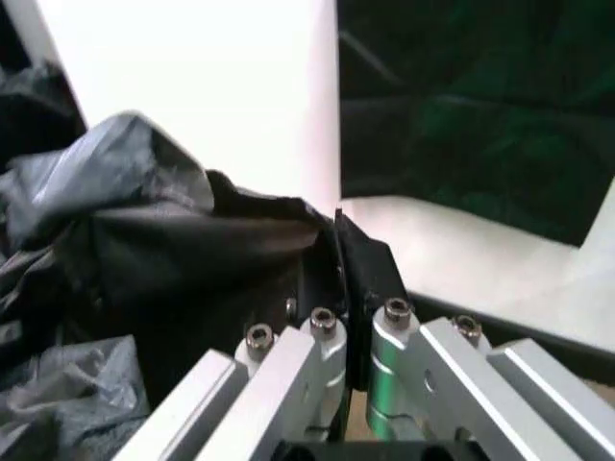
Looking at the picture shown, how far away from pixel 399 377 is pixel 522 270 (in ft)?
1.495

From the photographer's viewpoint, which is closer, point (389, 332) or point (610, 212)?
point (389, 332)

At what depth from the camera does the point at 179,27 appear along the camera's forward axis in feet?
1.606

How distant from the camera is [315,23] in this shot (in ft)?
1.328

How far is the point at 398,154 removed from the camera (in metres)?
0.407

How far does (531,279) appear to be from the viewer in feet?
1.459

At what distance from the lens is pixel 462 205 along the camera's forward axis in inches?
15.99

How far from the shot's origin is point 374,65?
1.201 ft

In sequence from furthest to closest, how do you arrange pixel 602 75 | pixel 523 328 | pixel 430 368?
1. pixel 523 328
2. pixel 602 75
3. pixel 430 368

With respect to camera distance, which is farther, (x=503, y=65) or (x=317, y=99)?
(x=317, y=99)

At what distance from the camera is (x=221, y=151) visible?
1.880 feet

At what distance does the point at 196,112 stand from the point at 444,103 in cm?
40.8

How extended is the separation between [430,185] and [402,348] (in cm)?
36.1

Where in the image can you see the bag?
[163,240]

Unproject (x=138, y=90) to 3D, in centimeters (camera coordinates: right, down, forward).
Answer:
(-31.3, -20.2, 58.8)

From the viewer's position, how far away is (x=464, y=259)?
0.474 metres

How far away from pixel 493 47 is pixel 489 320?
1.091 feet

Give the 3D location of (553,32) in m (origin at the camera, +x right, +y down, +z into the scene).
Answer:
(0.232, -0.140, 0.286)
